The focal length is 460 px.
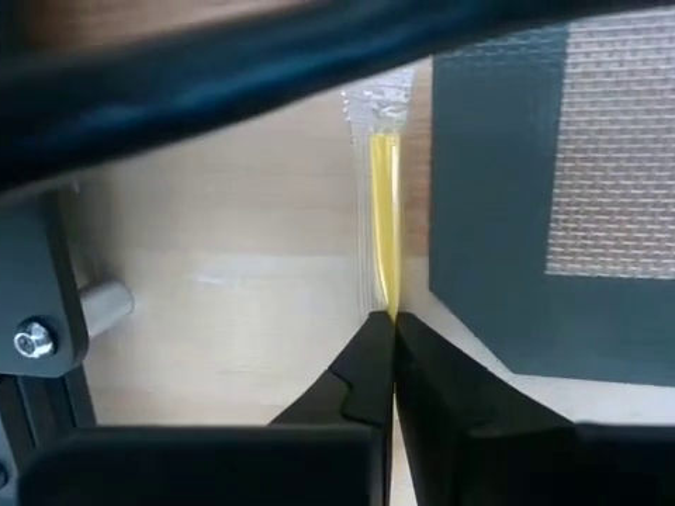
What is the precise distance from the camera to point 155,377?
13.6cm

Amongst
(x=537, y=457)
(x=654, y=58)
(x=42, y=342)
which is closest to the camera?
(x=537, y=457)

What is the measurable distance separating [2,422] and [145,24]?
108mm

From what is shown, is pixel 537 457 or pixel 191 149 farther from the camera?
pixel 191 149

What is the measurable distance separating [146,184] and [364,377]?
78 millimetres

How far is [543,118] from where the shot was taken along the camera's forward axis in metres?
0.09

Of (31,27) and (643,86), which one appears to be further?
(31,27)

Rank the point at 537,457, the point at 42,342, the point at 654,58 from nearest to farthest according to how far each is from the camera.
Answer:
the point at 537,457 < the point at 654,58 < the point at 42,342

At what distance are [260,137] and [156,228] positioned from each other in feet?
0.13

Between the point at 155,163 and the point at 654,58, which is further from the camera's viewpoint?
the point at 155,163

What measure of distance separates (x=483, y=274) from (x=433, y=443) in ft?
0.15

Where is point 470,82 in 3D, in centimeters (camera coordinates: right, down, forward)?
(2.7, -3.5, 9.2)

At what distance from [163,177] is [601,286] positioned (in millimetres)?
106

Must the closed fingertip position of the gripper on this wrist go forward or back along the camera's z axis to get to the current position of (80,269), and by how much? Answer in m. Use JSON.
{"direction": "forward", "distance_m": 0.019}

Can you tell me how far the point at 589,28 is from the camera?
85 mm

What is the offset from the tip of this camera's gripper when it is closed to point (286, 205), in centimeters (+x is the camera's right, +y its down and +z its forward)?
(-2.6, -3.1, 0.1)

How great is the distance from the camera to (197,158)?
111mm

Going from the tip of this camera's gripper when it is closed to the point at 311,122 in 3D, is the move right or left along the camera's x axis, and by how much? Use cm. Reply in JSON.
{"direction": "left", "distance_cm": 2.0}

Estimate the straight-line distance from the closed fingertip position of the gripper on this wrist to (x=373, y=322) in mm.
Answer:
13

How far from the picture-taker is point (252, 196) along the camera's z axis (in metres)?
0.11

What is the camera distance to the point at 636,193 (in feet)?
0.30

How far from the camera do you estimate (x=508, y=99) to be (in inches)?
3.61

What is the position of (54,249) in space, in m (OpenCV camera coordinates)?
(-0.061, -0.001, 0.100)

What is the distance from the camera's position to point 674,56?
3.26 inches

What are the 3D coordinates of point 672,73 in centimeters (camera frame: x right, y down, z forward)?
(6.4, -3.4, 8.4)

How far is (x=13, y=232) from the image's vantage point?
98mm

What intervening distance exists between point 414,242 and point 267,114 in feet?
0.14
